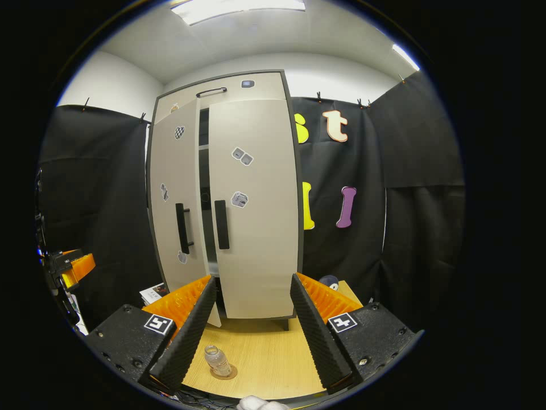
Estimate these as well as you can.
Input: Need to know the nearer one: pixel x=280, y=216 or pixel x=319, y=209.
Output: Pixel x=280, y=216, by the look of it.
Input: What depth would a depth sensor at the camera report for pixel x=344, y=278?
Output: 105.5cm.
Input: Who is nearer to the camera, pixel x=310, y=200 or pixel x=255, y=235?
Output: Pixel x=255, y=235 is in front.
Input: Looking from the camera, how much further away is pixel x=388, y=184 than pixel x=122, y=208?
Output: 34.5cm farther.
